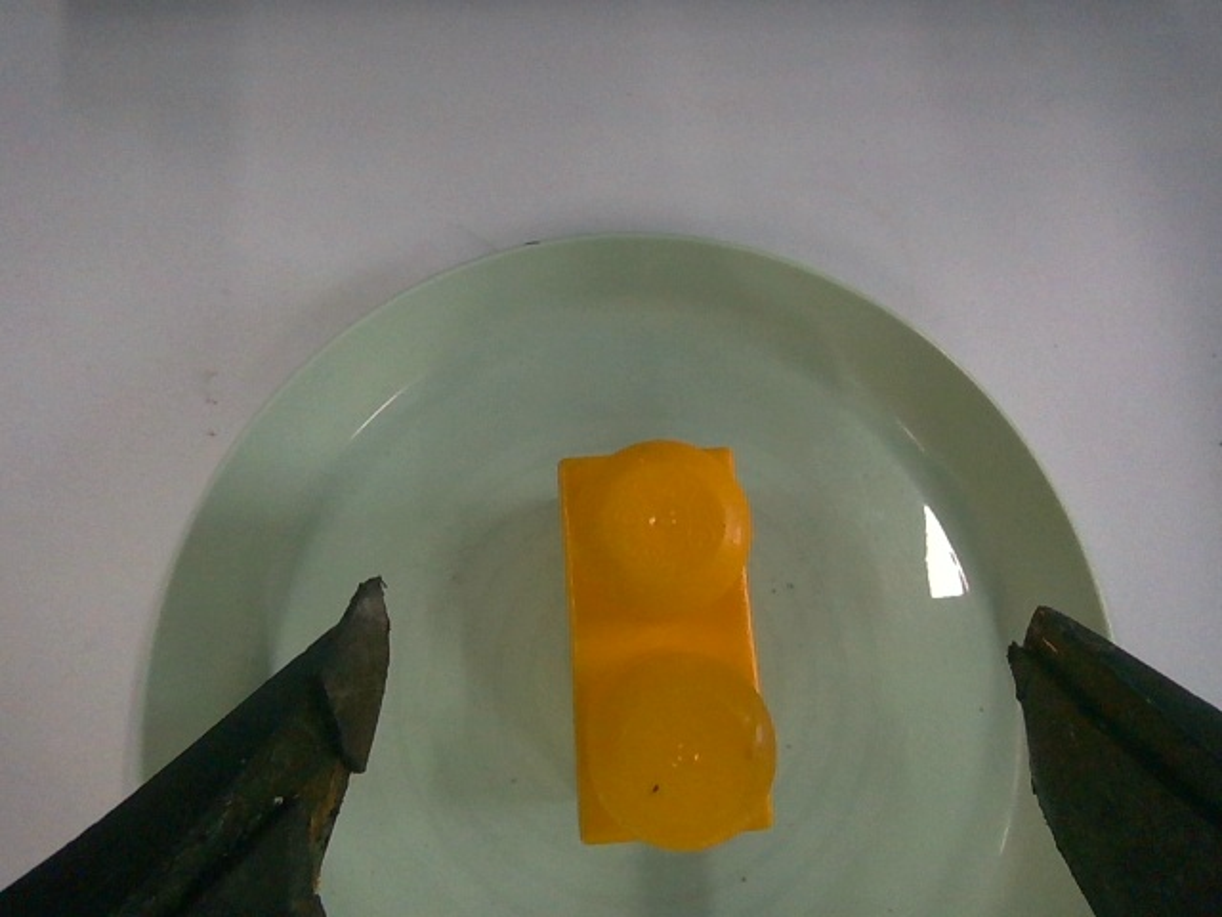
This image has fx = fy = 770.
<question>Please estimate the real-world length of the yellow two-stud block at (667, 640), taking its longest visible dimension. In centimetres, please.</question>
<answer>approximately 5.5 centimetres</answer>
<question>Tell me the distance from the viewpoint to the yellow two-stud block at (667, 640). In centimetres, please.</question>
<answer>approximately 10.4 centimetres</answer>
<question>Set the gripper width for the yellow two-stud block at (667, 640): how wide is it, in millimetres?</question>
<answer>approximately 26 millimetres</answer>
